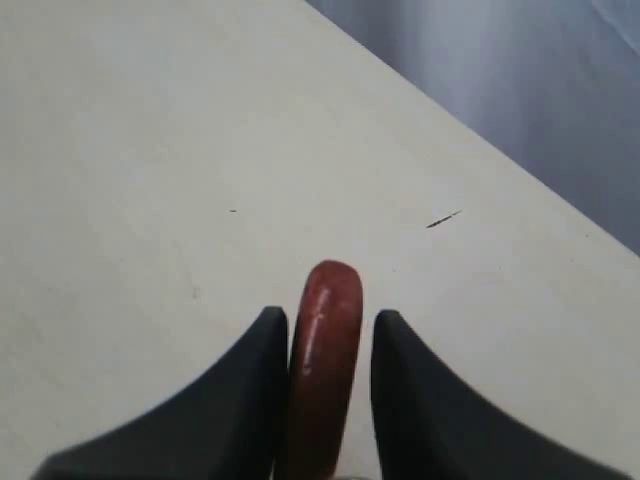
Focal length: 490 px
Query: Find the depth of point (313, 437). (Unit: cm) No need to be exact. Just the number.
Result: 11
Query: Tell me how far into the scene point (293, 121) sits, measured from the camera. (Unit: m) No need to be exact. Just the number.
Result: 0.30
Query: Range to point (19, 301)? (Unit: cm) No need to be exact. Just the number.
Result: 22
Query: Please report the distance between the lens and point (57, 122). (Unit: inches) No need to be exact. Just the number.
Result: 11
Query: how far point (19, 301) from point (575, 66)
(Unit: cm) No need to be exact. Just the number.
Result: 56
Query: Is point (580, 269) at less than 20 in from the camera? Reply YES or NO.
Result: YES
